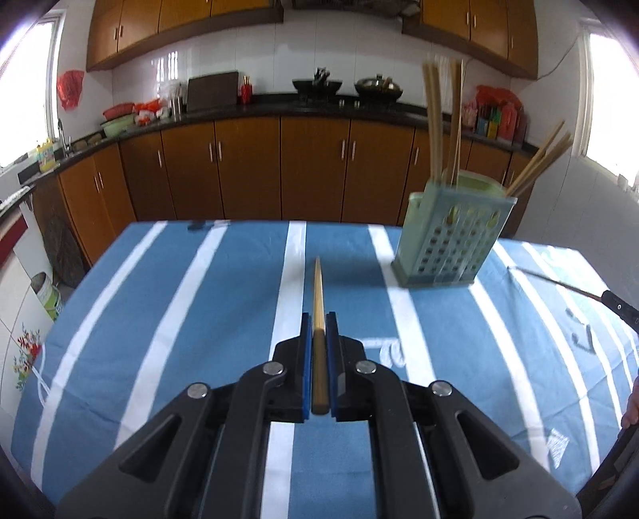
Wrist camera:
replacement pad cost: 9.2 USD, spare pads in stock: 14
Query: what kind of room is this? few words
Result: A home kitchen
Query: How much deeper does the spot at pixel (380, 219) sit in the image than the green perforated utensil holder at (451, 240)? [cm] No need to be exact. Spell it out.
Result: one hundred twenty-eight centimetres
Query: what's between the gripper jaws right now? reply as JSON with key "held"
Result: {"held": "wooden stick"}
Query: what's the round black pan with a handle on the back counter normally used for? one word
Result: Cooking
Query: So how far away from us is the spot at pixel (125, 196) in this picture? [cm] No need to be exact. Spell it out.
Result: one hundred twenty-eight centimetres
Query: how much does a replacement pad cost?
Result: A replacement pad costs 9.2 USD.
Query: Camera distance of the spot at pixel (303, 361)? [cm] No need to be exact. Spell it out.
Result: eight centimetres
